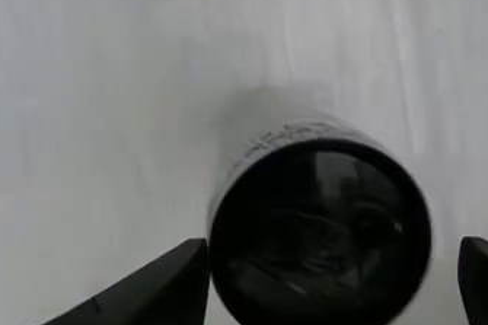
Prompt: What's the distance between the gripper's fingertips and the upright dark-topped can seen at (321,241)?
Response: 0.6 cm

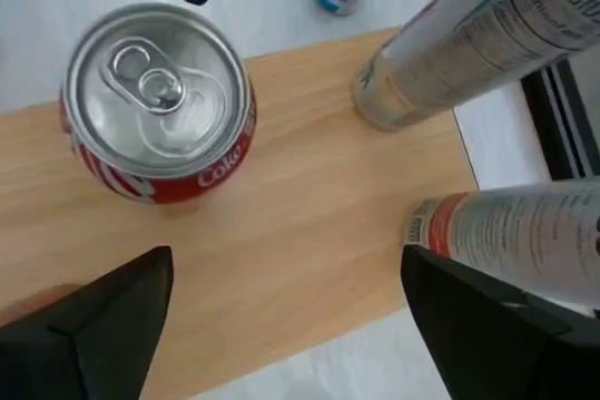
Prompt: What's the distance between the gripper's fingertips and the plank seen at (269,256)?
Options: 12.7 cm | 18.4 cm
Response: 12.7 cm

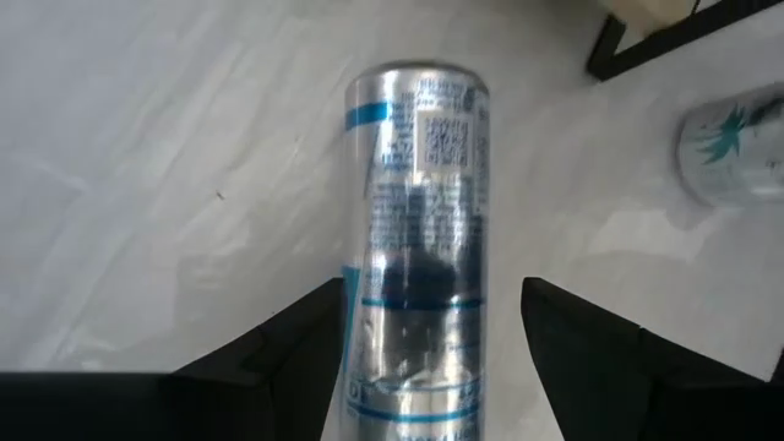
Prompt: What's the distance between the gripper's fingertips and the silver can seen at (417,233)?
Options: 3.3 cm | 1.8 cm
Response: 1.8 cm

